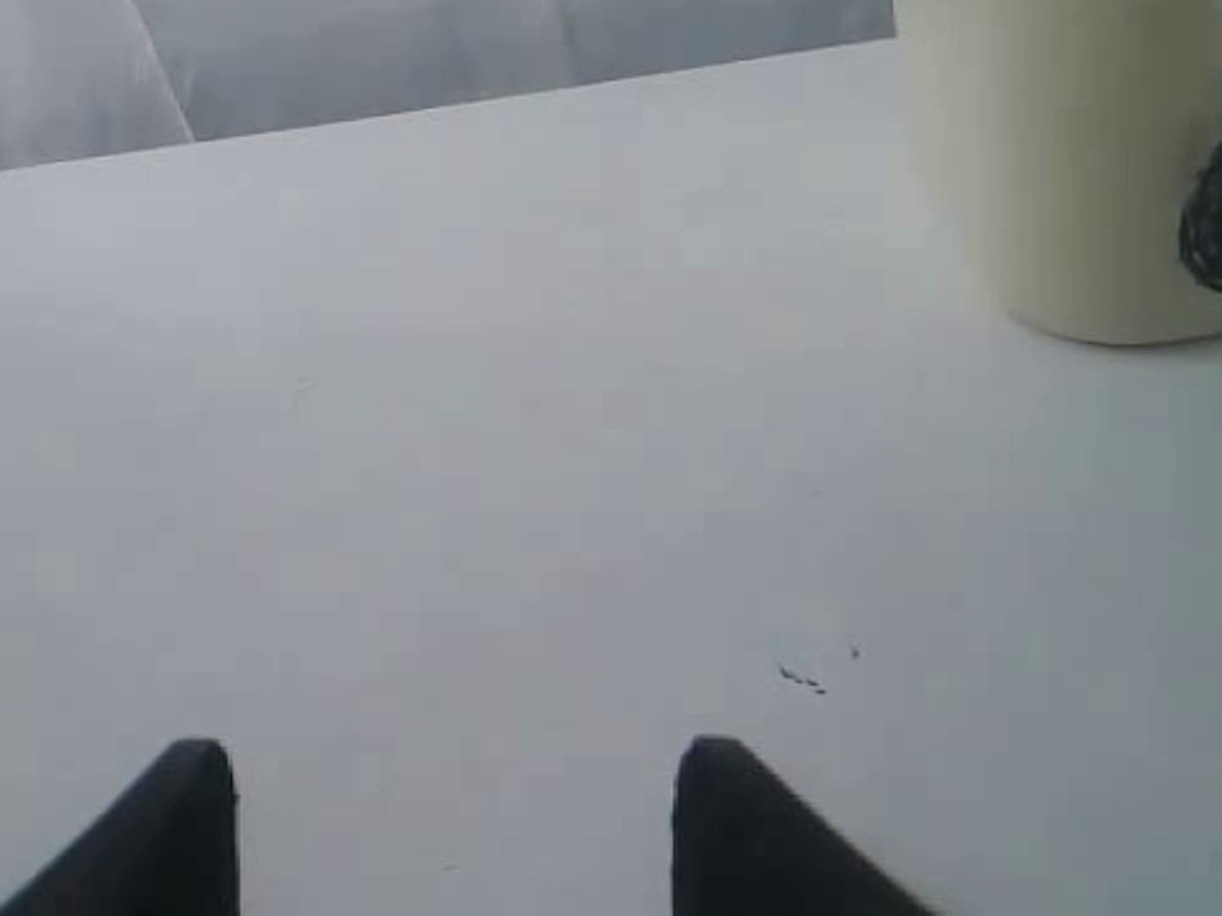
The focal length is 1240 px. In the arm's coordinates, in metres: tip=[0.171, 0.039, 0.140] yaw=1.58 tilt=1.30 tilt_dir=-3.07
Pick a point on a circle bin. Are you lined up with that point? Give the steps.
Circle bin: pixel (1073, 145)
Spot straight below the gripper: below the image
Error right in the image ≈ 0.166 m
Error up in the image ≈ 0.267 m
Image right, in the arm's axes = (cos(yaw), sin(yaw)) = (cos(1.58), sin(1.58)) = (-0.009, 1.000)
Image up, in the arm's axes = (-sin(yaw), cos(yaw)) = (-1.000, -0.009)
Move = error right × image right + error up × image up = 0.166 × (-0.009, 1.000) + 0.267 × (-1.000, -0.009) = (-0.268, 0.164) m
Target = tip + move = (0.171, 0.039) + (-0.268, 0.164) = (-0.097, 0.203) m
Length of the move = √((-0.268)² + 0.164²) = 0.314 m
Lined up (within 0.02 m)? 0.314 ≥ 0.02, so no
